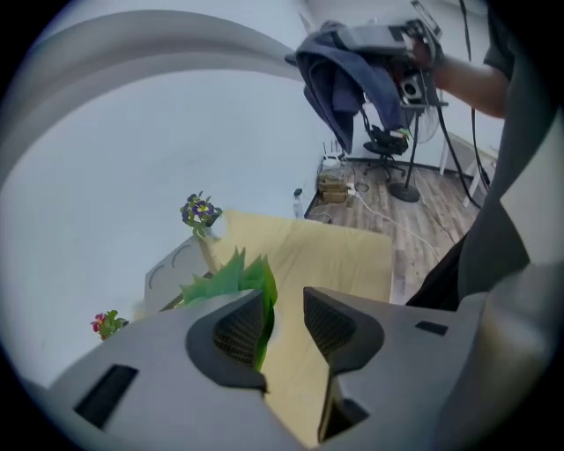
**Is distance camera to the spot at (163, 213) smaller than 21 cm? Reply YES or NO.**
NO

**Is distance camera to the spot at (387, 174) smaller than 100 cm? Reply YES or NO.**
NO

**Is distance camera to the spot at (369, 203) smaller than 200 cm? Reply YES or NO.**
YES

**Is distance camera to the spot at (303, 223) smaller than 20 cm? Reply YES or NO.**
NO

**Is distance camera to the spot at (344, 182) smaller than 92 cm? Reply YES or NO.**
NO

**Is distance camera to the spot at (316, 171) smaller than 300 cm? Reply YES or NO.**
YES

